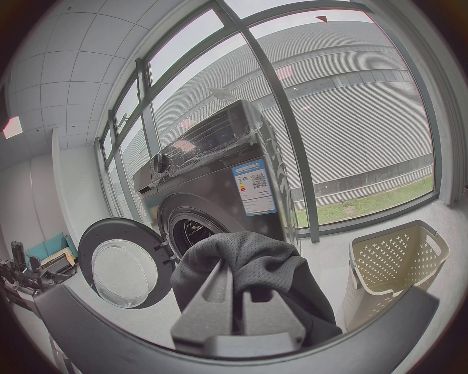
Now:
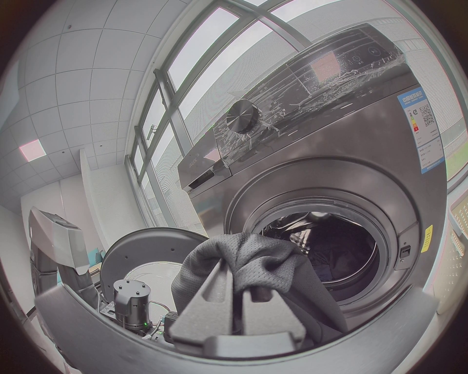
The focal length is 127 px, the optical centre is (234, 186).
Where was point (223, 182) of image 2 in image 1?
[155, 195]
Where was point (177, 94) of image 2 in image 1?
[152, 89]
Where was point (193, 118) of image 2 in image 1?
[162, 113]
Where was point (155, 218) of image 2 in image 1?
[118, 204]
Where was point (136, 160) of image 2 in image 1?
[106, 144]
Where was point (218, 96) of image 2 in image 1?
[186, 100]
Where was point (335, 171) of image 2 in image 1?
[198, 202]
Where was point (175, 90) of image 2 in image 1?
[151, 84]
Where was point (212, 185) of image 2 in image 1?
[150, 194]
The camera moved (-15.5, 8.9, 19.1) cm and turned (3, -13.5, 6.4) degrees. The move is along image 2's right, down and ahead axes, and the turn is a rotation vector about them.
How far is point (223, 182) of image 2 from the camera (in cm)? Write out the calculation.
Match in image 1: (155, 195)
Lens distortion: too large to triangulate
Estimated depth ≈ 28.2 cm
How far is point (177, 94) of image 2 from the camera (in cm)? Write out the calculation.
Match in image 1: (152, 89)
Lens distortion: too large to triangulate
Estimated depth ≈ 137.4 cm
